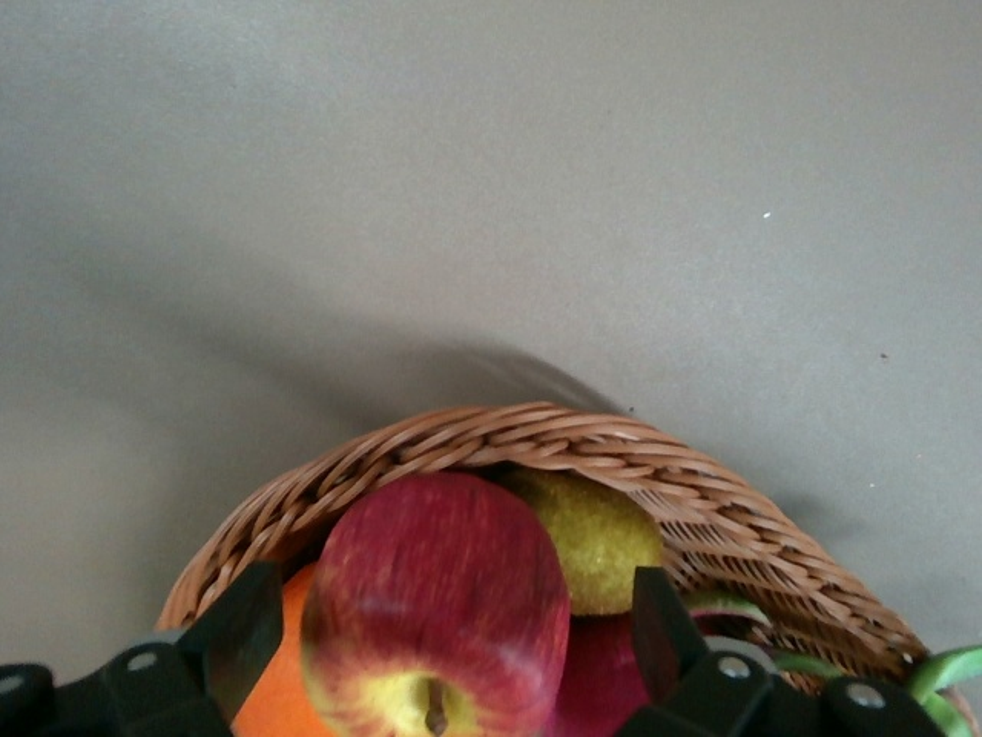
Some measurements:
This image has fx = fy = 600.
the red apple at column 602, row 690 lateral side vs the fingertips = Right
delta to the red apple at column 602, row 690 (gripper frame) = Right: 44 mm, down: 38 mm, forward: 18 mm
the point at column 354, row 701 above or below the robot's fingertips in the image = Below
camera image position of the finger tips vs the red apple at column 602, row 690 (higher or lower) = Higher
